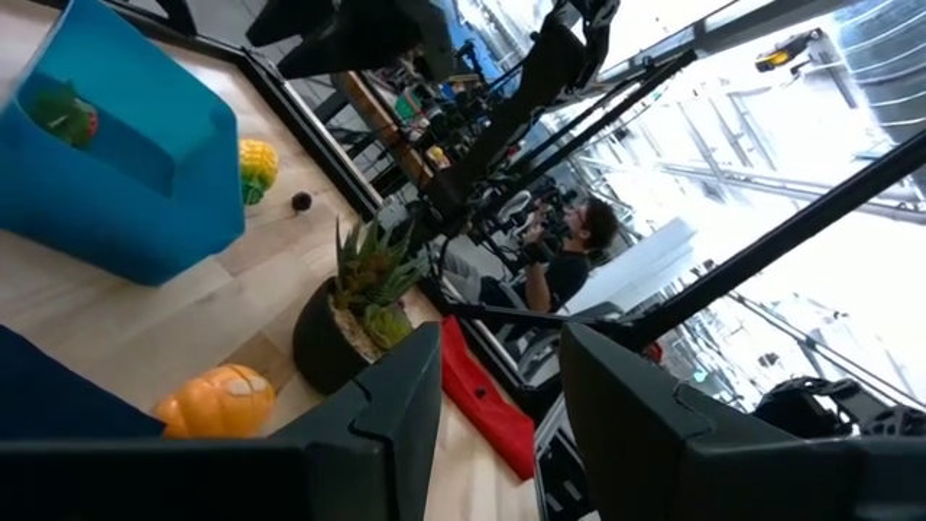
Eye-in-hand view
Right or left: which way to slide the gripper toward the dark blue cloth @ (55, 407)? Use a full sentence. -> With respect to the fingers, the dark blue cloth @ (55, 407) is located on the left.
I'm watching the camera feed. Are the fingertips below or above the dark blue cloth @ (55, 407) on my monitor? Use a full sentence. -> The fingertips appear above the dark blue cloth @ (55, 407) in the 2D image.
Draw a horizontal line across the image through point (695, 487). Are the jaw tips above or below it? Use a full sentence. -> In the image, the jaw tips are above point (695, 487).
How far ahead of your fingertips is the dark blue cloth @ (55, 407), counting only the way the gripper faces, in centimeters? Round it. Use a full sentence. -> Along the gripper's pointing direction, the dark blue cloth @ (55, 407) lies ahead of the fingertips by 7 cm.
